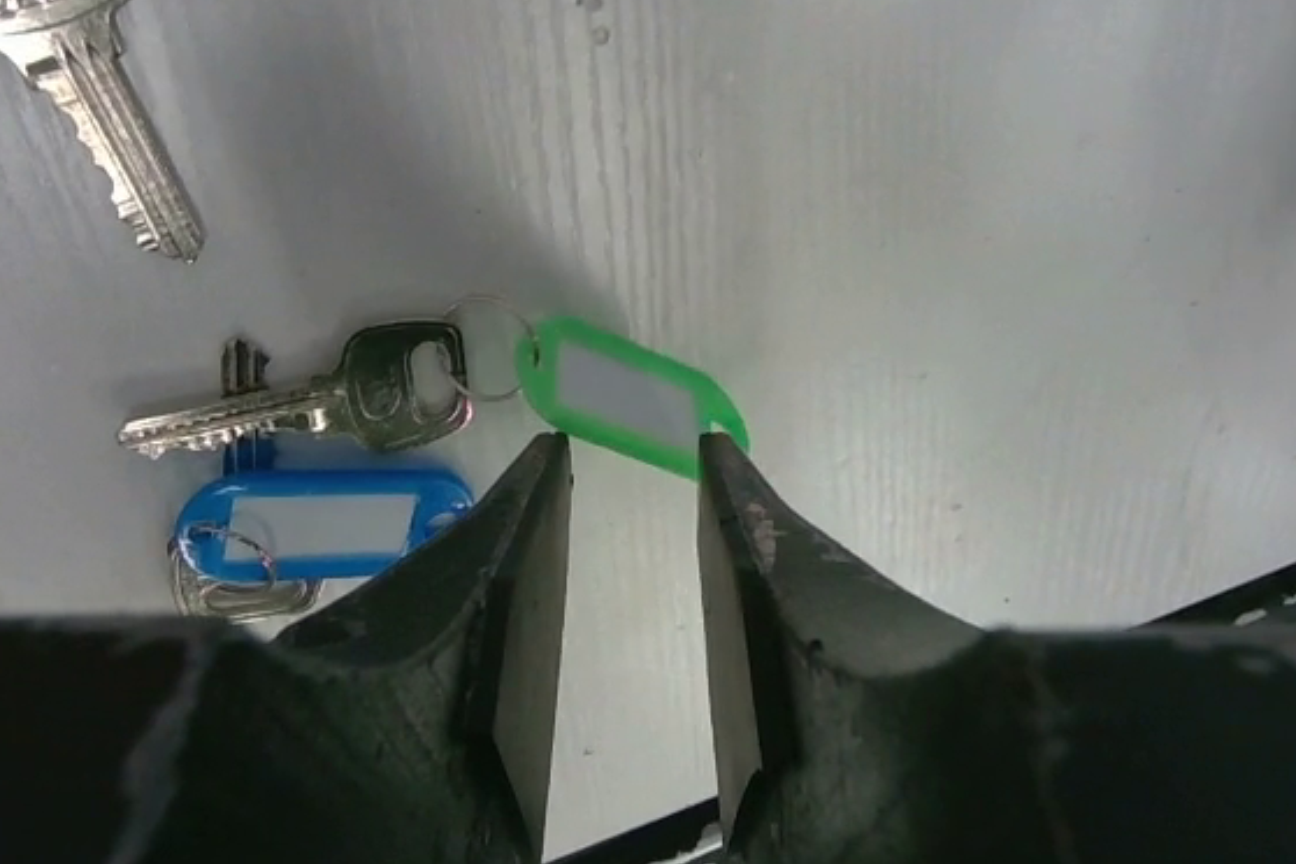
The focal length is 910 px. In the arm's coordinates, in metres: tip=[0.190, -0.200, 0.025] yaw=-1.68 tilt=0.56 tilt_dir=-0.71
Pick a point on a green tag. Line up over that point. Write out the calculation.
Green tag: pixel (630, 391)
Where the gripper would land: (620, 436)
Error right in the picture ≈ 0.003 m
Error up in the picture ≈ 0.005 m
Picture right, in the arm's axes = (cos(yaw), sin(yaw)) = (cos(-1.68), sin(-1.68)) = (-0.109, -0.994)
Picture up, in the arm's axes = (-sin(yaw), cos(yaw)) = (0.994, -0.109)
Move = error right × picture right + error up × picture up = 0.003 × (-0.109, -0.994) + 0.005 × (0.994, -0.109) = (0.005, -0.004) m
Goal = tip + move = (0.190, -0.200) + (0.005, -0.004) = (0.195, -0.204) m
Length of the move = √(0.005² + (-0.004)²) = 0.006 m
Lined up before the move (within 0.02 m)? 0.006 < 0.02, so yes
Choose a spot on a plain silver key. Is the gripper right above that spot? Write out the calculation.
Plain silver key: pixel (54, 38)
Where the gripper would land: (620, 436)
Error right in the picture ≈ -0.070 m
Error up in the picture ≈ 0.067 m
Picture right, in the arm's axes = (cos(yaw), sin(yaw)) = (cos(-1.68), sin(-1.68)) = (-0.109, -0.994)
Picture up, in the arm's axes = (-sin(yaw), cos(yaw)) = (0.994, -0.109)
Move = error right × picture right + error up × picture up = -0.070 × (-0.109, -0.994) + 0.067 × (0.994, -0.109) = (0.074, 0.062) m
Goal = tip + move = (0.190, -0.200) + (0.074, 0.062) = (0.264, -0.138) m
Length of the move = √(0.074² + 0.062²) = 0.097 m
Lined up (within 0.02 m)? 0.097 ≥ 0.02, so no
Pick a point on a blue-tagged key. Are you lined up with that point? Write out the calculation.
Blue-tagged key: pixel (317, 526)
Where the gripper would land: (620, 436)
Error right in the picture ≈ -0.050 m
Error up in the picture ≈ -0.012 m
Picture right, in the arm's axes = (cos(yaw), sin(yaw)) = (cos(-1.68), sin(-1.68)) = (-0.109, -0.994)
Picture up, in the arm's axes = (-sin(yaw), cos(yaw)) = (0.994, -0.109)
Move = error right × picture right + error up × picture up = -0.050 × (-0.109, -0.994) + (-0.012) × (0.994, -0.109) = (-0.006, 0.051) m
Goal = tip + move = (0.190, -0.200) + (-0.006, 0.051) = (0.184, -0.149) m
Length of the move = √((-0.006)² + 0.051²) = 0.051 m
Lined up (within 0.02 m)? 0.051 ≥ 0.02, so no
